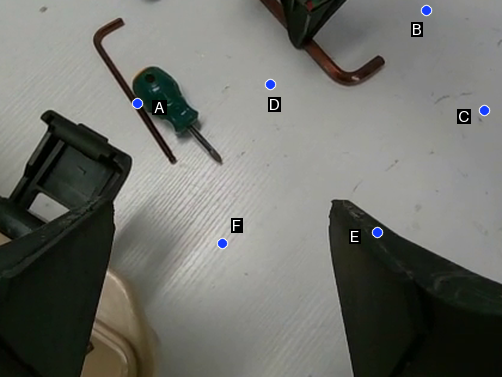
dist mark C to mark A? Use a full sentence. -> The estimated distance from mark A to mark C is 12 inches.
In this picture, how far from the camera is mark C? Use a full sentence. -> The image puts mark C at a depth of 16 inches.
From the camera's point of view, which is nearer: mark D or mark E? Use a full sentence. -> Between mark D and mark E, the one that comes first in depth is mark E.
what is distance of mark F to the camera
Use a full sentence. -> Looking through the camera, mark F is about 15 inches away.
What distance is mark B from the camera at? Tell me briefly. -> Measured from the camera, mark B is 17 inches away.
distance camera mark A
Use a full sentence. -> The z-distance from the camera to mark A is 16 inches.
